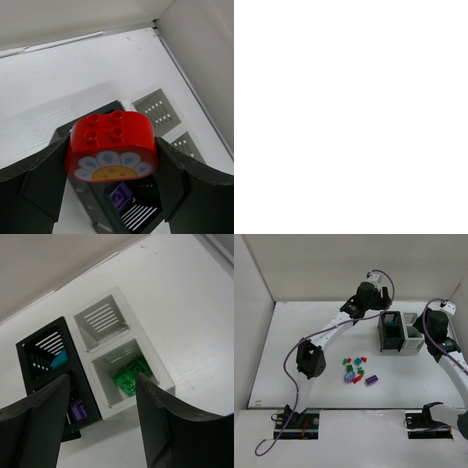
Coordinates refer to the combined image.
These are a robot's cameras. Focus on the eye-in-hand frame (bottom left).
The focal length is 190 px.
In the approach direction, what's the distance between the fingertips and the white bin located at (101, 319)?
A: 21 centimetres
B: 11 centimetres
A
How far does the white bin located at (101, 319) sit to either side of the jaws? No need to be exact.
left by 1 centimetre
